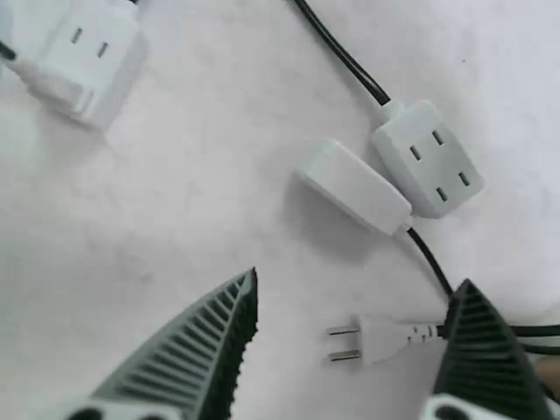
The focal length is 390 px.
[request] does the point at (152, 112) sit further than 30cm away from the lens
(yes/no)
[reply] No
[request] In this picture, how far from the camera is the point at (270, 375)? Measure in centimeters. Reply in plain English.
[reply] The z-distance from the camera to the point at (270, 375) is 20.0cm.
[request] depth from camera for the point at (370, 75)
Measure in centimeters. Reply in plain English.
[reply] The point at (370, 75) sits 19.8cm from the camera.
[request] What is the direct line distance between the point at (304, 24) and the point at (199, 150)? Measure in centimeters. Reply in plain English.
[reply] As the crow flies, the point at (304, 24) to the point at (199, 150) is 8.2cm.
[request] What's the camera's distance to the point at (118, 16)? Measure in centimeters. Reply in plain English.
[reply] Along the camera's viewing axis, the point at (118, 16) is 18.6cm out.
